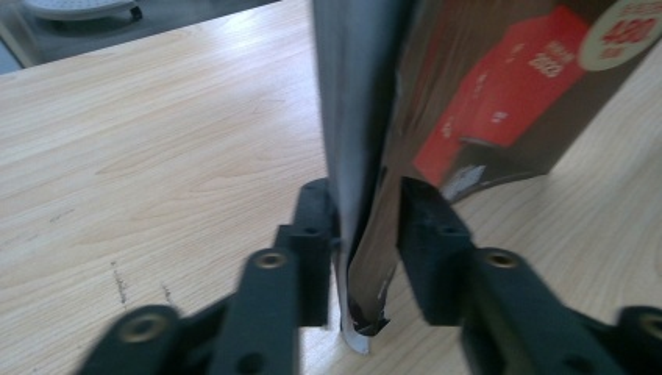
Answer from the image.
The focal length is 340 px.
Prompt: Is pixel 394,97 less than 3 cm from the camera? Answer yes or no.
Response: no

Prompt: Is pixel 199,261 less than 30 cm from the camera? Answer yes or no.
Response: yes

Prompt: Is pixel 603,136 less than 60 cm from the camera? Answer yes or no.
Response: yes

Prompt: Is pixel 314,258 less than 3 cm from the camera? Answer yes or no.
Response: no

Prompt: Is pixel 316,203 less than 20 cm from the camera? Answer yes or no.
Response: yes

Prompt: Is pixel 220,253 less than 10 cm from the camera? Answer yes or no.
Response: no

